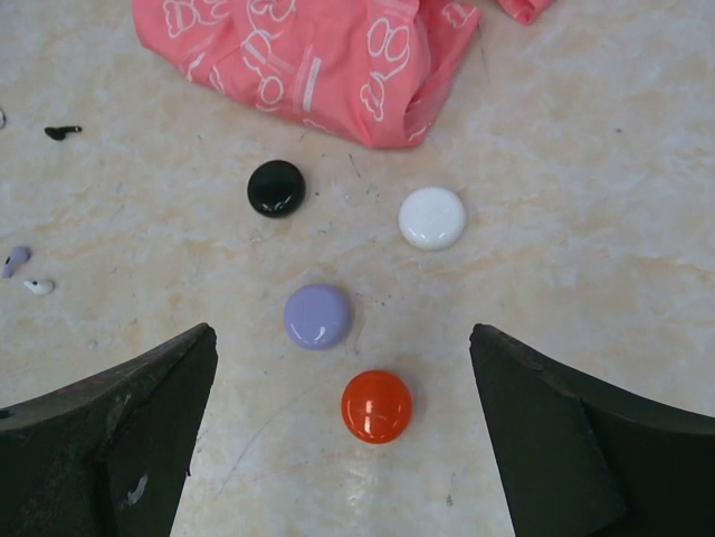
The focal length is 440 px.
<question>How far should the end effector advance along its axis to be level with the orange disc seen at 375,405?</question>
<answer>4.1 cm in the pointing direction.</answer>
<question>Fingertip proximity: the purple disc seen at 316,316 or the black disc seen at 276,185?</question>
<answer>It would be the purple disc.</answer>
<question>side-to-side offset of the orange disc seen at 375,405 from fingertips</question>
<answer>Close to 1.6 cm right.</answer>
